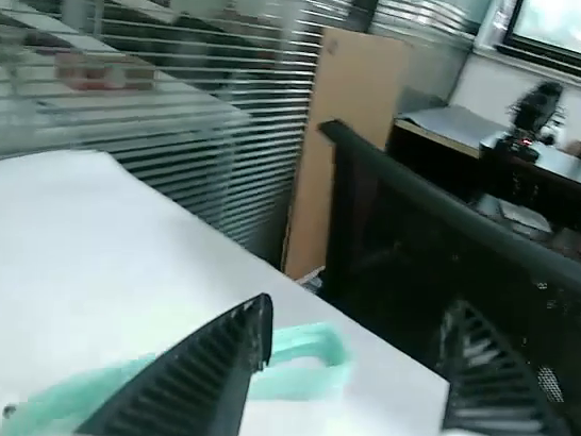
Question: How far apart are the spot at <449, 49> and the spot at <28, 164> in real space, point to point?
Answer: 141.8 cm

Question: How far apart are the spot at <530, 103> and the spot at <105, 236> in real space, point to point?
Answer: 87.0 cm

Question: How far apart are the spot at <457, 35> and the spot at <504, 116> in real space, point to point?
Answer: 35.8 cm

Question: what depth is the spot at <188, 45> at
Answer: 86.2 cm

Question: Find the depth of the spot at <105, 236>.
Answer: 57.8 cm

Question: What's the distance from my viewpoint to the spot at <457, 35>?
Answer: 164.4 cm

Question: Estimate depth: the spot at <28, 164>.
Answer: 67.8 cm

Question: Is the spot at <530, 103> in front of the spot at <449, 49>, as seen from the camera?
Answer: yes

